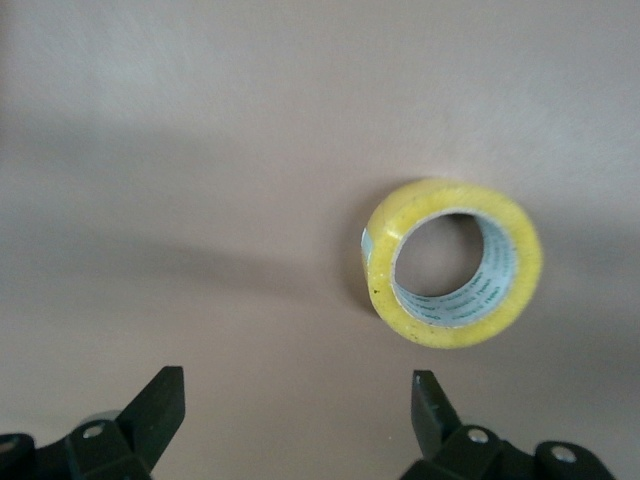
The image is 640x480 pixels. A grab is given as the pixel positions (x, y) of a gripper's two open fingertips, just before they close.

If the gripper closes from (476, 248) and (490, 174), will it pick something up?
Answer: Yes

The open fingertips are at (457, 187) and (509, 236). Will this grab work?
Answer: No

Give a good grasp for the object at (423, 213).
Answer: [[469, 235], [515, 192]]

